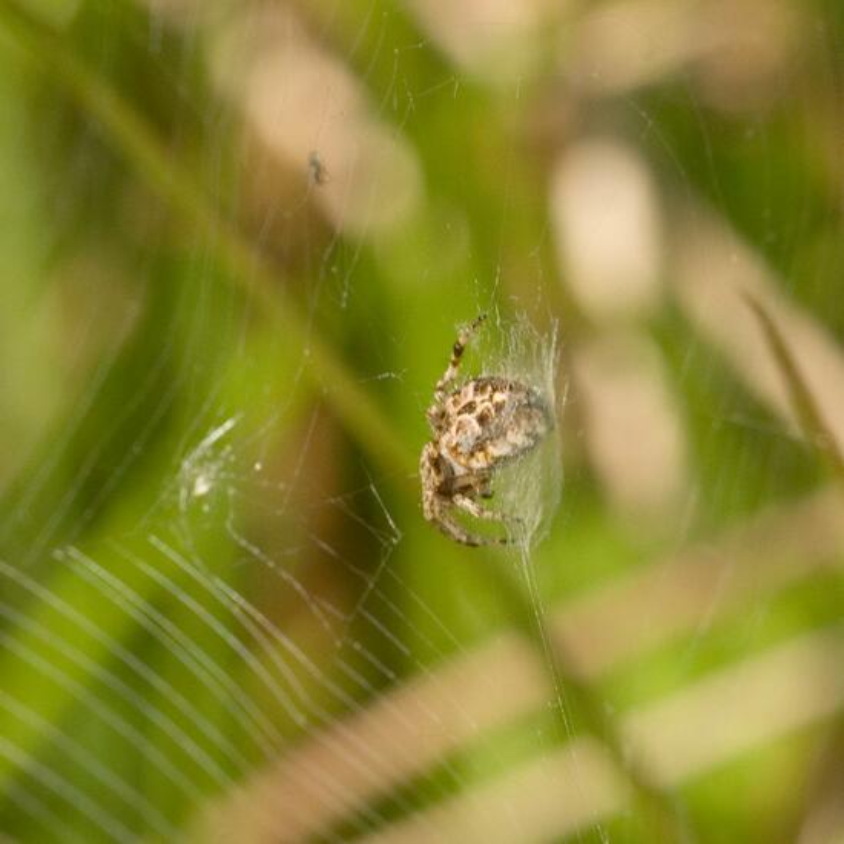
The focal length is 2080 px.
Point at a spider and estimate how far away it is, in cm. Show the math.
Pixel: (474, 442)
Edges: (453, 537), (484, 316)
Size in pixels = √((484 − 453)² + (537 − 316)²) = 223 px
Actual size ≈ 1.5 cm
Distance from the camera = focal length × actual size / size in pixels = 2080 × 1.5 / 223 = 14.0 cm
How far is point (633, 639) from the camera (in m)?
0.150
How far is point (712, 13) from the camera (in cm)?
15.2
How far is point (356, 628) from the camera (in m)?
0.160
